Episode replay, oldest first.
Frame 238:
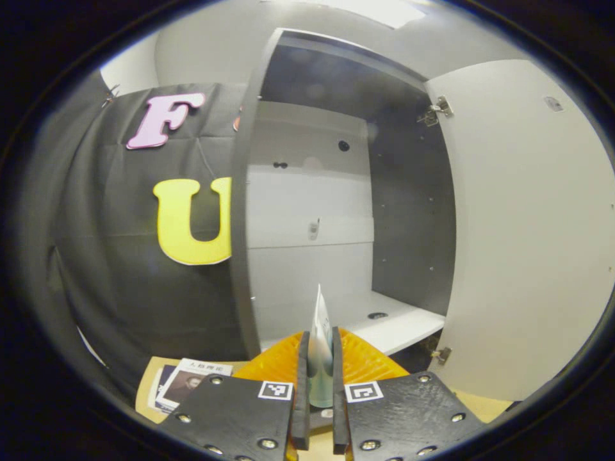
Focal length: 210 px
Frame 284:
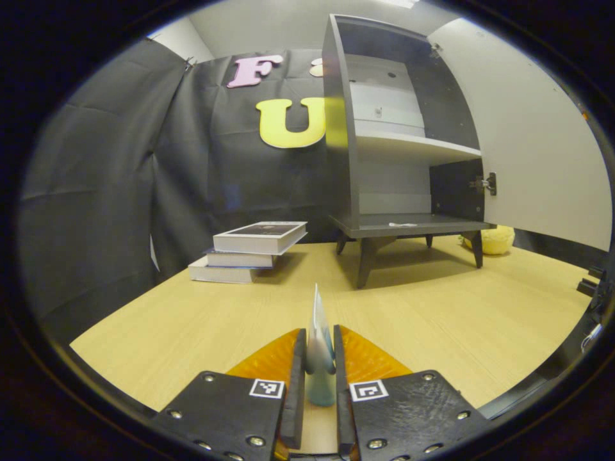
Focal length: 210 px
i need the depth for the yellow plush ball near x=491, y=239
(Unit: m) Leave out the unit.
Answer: 0.455
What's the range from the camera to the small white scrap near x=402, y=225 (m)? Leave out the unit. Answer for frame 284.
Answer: 0.395
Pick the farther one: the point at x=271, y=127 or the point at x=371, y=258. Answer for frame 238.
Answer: point at x=371, y=258
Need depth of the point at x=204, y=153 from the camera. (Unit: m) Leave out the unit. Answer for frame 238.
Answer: 0.658
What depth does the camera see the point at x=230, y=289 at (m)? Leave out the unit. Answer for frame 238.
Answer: 0.622
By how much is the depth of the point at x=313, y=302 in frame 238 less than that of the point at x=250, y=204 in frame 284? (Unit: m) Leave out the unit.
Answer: 0.328
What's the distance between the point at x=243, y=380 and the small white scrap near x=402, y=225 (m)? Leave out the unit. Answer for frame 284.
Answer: 0.412
